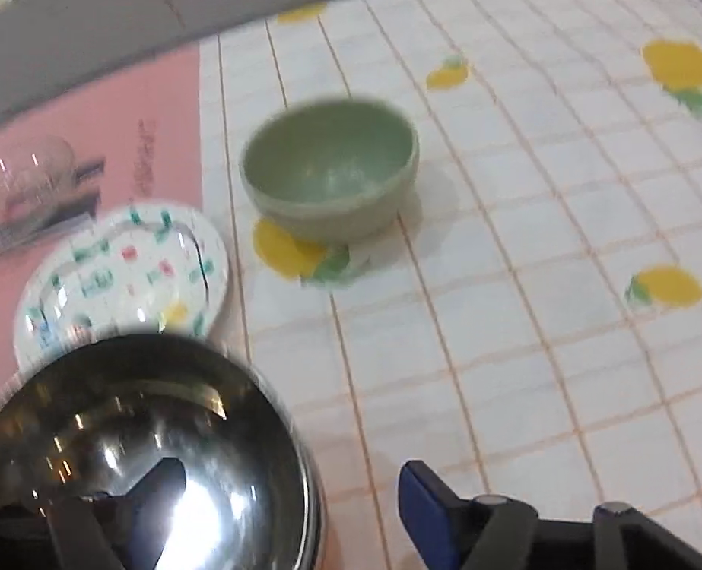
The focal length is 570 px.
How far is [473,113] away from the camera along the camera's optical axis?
1.281 ft

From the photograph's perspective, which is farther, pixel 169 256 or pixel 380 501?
pixel 169 256

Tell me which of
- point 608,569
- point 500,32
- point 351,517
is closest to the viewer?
point 608,569

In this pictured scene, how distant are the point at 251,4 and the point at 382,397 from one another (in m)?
1.417

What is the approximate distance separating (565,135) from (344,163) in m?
0.156

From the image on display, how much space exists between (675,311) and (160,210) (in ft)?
1.050

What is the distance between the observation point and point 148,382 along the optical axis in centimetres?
17.8

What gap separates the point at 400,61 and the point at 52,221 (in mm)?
306

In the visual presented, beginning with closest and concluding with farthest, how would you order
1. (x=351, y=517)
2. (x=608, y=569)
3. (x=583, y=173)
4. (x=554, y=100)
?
1. (x=608, y=569)
2. (x=351, y=517)
3. (x=583, y=173)
4. (x=554, y=100)

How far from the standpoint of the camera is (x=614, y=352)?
26.6 cm

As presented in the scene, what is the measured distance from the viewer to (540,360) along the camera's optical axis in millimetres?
271

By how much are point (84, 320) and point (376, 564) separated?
226 millimetres

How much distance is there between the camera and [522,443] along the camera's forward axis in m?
0.247

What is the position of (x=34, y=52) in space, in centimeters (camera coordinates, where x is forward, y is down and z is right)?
(130.6, -66.6, -84.7)

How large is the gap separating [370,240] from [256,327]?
84 mm

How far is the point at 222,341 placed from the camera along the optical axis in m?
0.306

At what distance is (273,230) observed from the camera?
1.153ft

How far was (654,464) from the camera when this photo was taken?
0.229 meters

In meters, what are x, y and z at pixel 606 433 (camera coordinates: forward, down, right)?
(0.242, 0.067, 0.121)

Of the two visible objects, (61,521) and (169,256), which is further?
(169,256)

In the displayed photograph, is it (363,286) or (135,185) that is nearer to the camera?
(363,286)

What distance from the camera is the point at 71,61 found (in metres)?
1.363

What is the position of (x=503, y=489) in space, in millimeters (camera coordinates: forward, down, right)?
(235, 89, 69)
